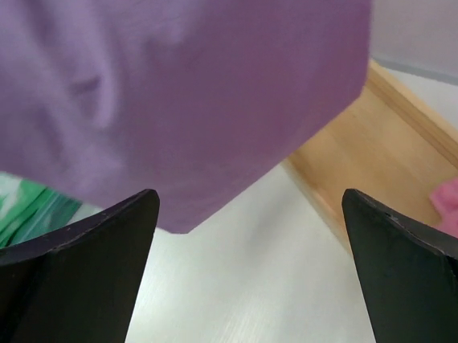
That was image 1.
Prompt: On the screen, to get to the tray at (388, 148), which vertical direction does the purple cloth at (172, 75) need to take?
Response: Down.

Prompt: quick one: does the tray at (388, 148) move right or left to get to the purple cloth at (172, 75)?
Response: Left.

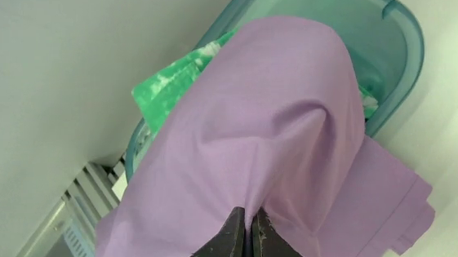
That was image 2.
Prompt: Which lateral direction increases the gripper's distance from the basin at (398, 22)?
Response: Left.

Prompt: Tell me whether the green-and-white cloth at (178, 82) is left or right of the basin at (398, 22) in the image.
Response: Left.

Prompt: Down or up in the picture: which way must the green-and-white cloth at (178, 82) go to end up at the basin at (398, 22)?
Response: Up.

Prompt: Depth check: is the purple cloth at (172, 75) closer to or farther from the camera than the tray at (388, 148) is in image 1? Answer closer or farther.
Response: Closer.

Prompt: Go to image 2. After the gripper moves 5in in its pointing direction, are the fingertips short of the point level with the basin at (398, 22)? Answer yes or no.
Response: Yes.

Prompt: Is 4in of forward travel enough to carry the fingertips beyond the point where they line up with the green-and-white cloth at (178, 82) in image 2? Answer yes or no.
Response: No.

